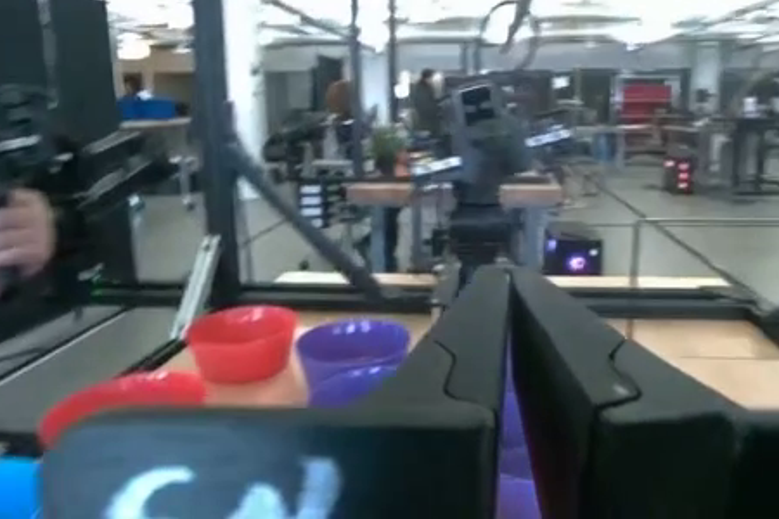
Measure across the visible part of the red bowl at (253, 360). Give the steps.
Physical span ≈ 12.0 cm
Opposite edges: (189, 345), (291, 345)
Span in the image = 291 − 189 = 102 px
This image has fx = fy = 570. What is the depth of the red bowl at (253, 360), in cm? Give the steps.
Distance = focal length × physical span ÷ span in the image = 570 × 12.0 ÷ 102 = 67.1 cm
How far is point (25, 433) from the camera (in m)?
0.551
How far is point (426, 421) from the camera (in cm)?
3.6
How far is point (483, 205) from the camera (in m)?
0.738
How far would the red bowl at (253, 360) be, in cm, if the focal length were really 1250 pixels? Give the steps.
Distance = focal length × physical span ÷ span in the image = 1250 × 12.0 ÷ 102 = 147.1 cm
